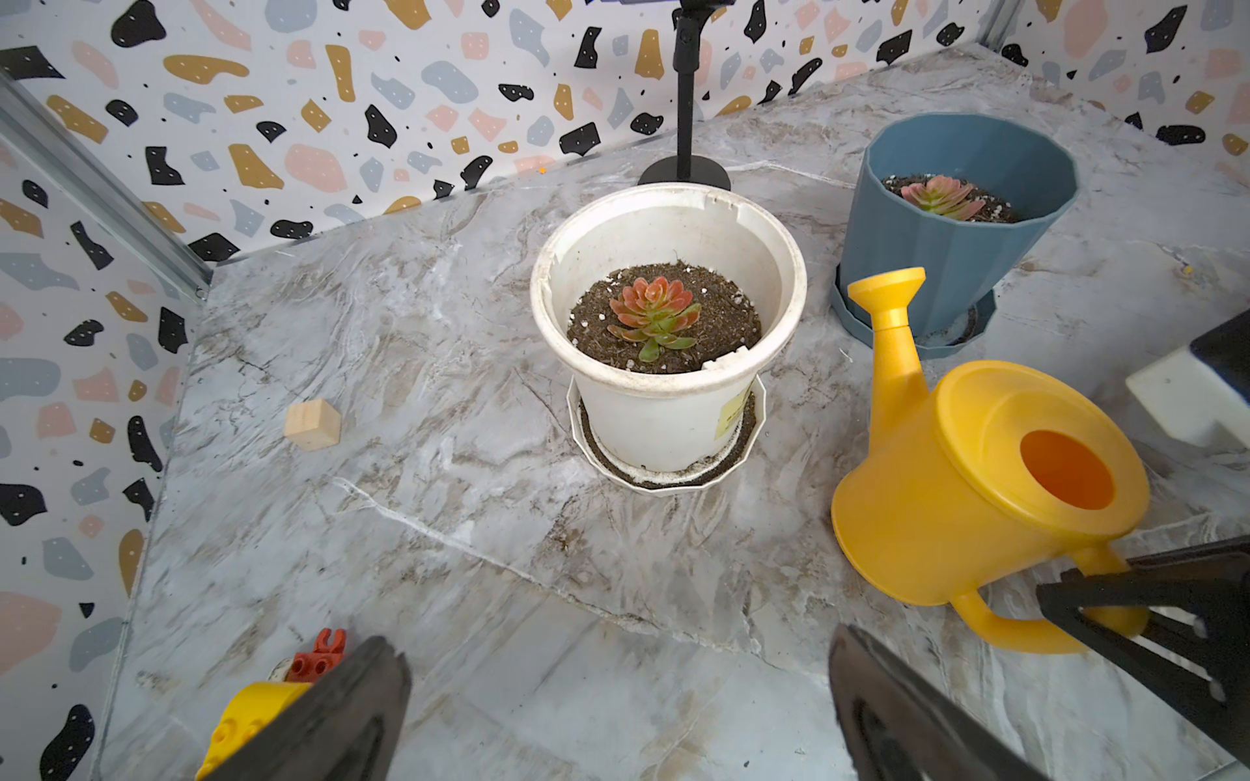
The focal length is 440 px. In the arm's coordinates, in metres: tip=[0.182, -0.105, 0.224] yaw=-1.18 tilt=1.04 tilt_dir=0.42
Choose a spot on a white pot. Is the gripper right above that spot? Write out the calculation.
White pot: at (661, 418)
Going straight down, the gripper lands at: (637, 687)
Error right in the picture ≈ 0.021 m
Error up in the picture ≈ 0.131 m
Picture right, in the arm's axes = (cos(yaw), sin(yaw)) = (cos(-1.18), sin(-1.18)) = (0.381, -0.925)
Picture up, in the arm's axes = (-sin(yaw), cos(yaw)) = (0.925, 0.381)
Move = error right × picture right + error up × picture up = 0.021 × (0.381, -0.925) + 0.131 × (0.925, 0.381) = (0.129, 0.030) m
Goal = tip + move = (0.182, -0.105) + (0.129, 0.030) = (0.311, -0.075) m
Distance to move = √(0.129² + 0.030²) = 0.132 m
Lined up (within 0.02 m)? 0.132 ≥ 0.02, so no
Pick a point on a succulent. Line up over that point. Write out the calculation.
Succulent: at (653, 307)
Going straight down, the gripper lands at: (637, 687)
Error right in the picture ≈ 0.020 m
Error up in the picture ≈ 0.200 m
Picture right, in the arm's axes = (cos(yaw), sin(yaw)) = (cos(-1.18), sin(-1.18)) = (0.381, -0.925)
Picture up, in the arm's axes = (-sin(yaw), cos(yaw)) = (0.925, 0.381)
Move = error right × picture right + error up × picture up = 0.020 × (0.381, -0.925) + 0.200 × (0.925, 0.381) = (0.193, 0.058) m
Goal = tip + move = (0.182, -0.105) + (0.193, 0.058) = (0.375, -0.047) m
Distance to move = √(0.193² + 0.058²) = 0.202 m
Lined up before the move (within 0.02 m)? 0.202 ≥ 0.02, so no
